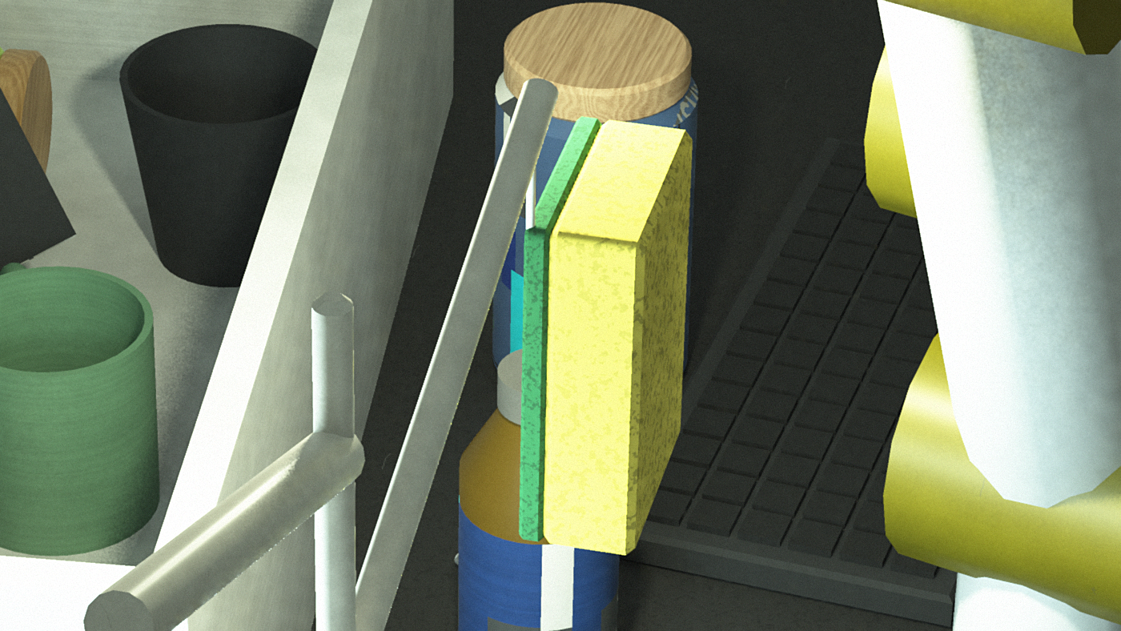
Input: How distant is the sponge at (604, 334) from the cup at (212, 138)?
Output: 0.65 m
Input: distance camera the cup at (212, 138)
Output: 1.66 m
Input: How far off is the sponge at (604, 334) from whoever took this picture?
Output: 1.04 m
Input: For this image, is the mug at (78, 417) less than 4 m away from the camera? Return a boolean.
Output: True
